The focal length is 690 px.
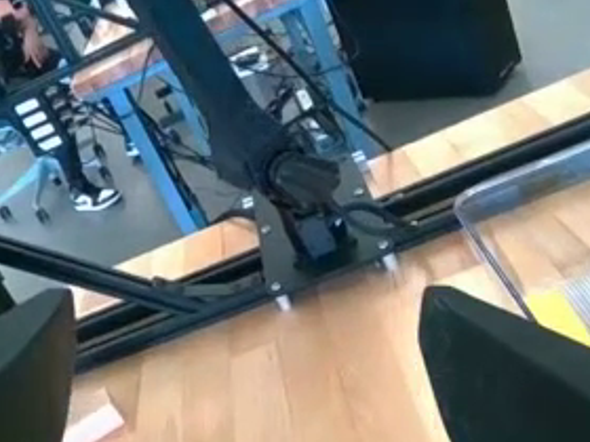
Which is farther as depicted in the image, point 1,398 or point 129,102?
point 129,102

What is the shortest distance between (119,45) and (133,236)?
35.69 inches

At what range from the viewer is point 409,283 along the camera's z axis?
621mm

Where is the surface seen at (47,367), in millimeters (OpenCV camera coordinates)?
(-31, 19, 83)

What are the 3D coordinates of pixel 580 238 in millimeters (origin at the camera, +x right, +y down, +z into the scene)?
(226, 14, 584)

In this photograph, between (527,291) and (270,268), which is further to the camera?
(270,268)

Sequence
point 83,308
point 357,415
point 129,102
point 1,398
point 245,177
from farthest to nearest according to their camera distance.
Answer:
point 129,102, point 83,308, point 245,177, point 357,415, point 1,398

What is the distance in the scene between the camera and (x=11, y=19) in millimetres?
1836

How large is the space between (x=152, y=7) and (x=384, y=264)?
1.019ft

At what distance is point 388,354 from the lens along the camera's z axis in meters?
0.562

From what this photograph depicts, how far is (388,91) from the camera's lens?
275.6cm

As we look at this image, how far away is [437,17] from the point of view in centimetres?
248.3

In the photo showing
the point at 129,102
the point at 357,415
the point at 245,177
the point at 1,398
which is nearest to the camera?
the point at 1,398

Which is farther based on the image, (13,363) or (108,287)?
(108,287)

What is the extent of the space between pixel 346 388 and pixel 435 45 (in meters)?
2.194

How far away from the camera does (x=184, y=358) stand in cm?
64.4

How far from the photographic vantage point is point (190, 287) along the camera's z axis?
0.678 meters

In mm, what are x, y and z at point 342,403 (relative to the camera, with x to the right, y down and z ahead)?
(34, 140, 537)

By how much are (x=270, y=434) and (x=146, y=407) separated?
0.137 metres

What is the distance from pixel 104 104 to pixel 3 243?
1294 millimetres

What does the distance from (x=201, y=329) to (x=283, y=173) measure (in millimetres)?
187

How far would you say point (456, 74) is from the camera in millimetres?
2573

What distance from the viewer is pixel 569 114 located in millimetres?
728
